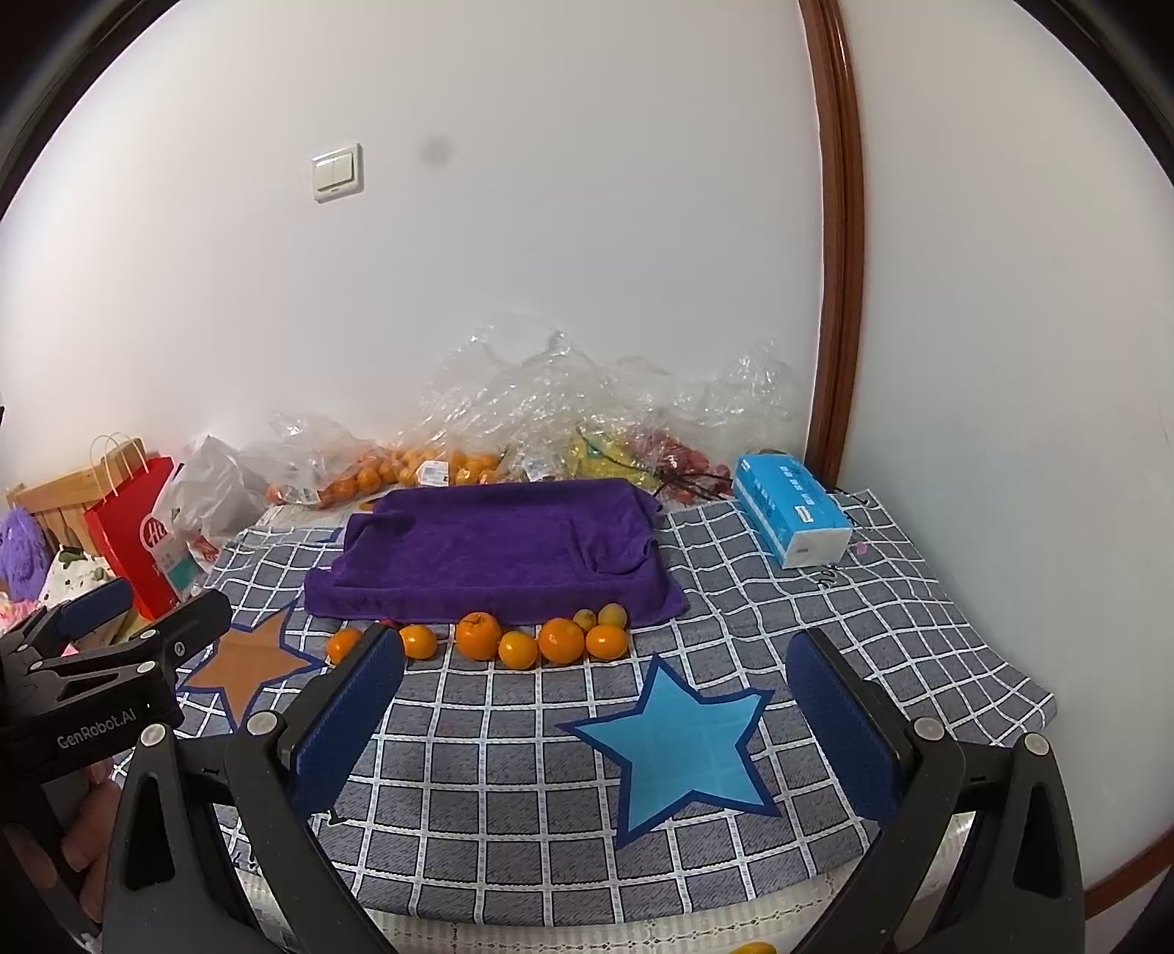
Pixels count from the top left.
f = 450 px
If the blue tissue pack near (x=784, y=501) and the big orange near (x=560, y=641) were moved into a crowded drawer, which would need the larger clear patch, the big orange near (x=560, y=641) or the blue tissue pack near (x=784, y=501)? the blue tissue pack
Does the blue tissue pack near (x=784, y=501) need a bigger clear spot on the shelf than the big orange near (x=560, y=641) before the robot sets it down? yes
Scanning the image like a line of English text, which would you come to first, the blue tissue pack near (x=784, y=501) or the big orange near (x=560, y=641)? the big orange
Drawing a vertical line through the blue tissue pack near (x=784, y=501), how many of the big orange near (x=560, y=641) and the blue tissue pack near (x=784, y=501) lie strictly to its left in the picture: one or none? one
